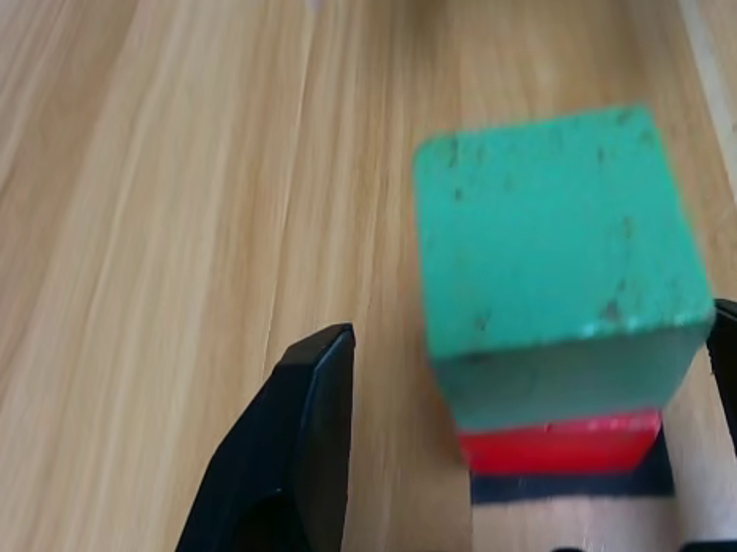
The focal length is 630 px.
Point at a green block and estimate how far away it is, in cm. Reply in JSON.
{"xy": [555, 252], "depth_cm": 9.0}
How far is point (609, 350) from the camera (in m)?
0.09
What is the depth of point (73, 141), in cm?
22.6
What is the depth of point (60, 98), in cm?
23.7
